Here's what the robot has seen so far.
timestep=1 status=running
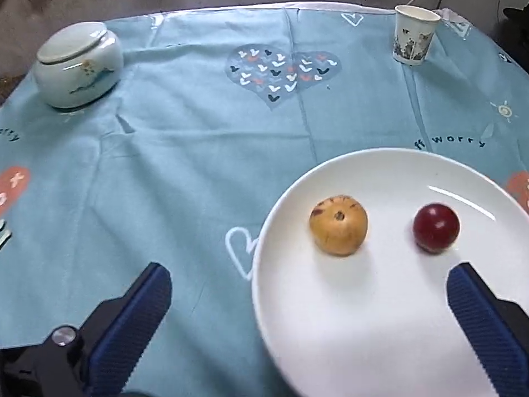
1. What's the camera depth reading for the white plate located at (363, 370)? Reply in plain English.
Looks like 20.5 centimeters.
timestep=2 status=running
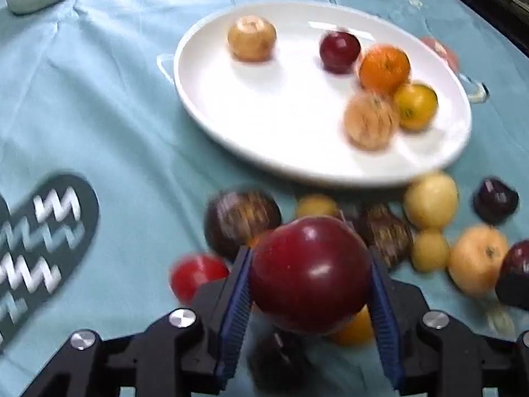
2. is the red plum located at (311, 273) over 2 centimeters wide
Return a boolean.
true
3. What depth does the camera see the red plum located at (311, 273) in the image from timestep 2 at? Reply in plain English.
The red plum located at (311, 273) in the image from timestep 2 sits about 9.3 centimeters away.
